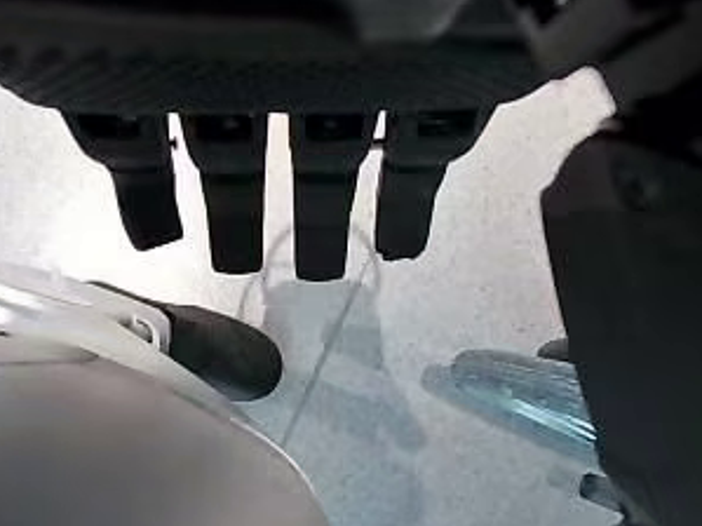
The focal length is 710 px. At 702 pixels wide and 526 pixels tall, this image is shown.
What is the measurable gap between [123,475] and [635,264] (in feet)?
0.236

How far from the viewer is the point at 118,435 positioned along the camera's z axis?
0.335ft

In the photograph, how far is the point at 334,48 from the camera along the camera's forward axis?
6.5 centimetres

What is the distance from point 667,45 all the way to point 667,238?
15 mm

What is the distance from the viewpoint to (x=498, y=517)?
2.023ft

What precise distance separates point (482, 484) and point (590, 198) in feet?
1.940

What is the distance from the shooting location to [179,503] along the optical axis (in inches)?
3.77

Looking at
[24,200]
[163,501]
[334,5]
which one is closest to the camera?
[334,5]

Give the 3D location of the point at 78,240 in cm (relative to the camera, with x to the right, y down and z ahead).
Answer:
(-22.8, -1.9, 58.9)

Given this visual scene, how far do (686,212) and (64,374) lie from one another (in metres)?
0.095

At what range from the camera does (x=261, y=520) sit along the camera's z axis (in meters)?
0.107

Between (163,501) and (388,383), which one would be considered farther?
(388,383)

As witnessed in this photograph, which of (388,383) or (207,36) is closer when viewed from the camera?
(207,36)

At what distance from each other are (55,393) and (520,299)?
1.825 ft

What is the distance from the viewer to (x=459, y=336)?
62.2 centimetres

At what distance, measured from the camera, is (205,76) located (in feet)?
0.245

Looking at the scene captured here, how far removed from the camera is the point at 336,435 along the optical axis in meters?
0.613

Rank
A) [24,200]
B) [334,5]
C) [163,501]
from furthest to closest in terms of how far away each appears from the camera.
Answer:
[24,200] → [163,501] → [334,5]

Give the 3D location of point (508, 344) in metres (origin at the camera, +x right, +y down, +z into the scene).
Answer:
(0.136, 0.071, 0.624)

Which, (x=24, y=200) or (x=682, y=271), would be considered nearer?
(x=682, y=271)

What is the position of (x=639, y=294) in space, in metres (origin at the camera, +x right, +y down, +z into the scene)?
(0.026, 0.003, 0.065)

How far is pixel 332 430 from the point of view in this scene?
61.3 centimetres

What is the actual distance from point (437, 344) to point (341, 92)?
1.824ft
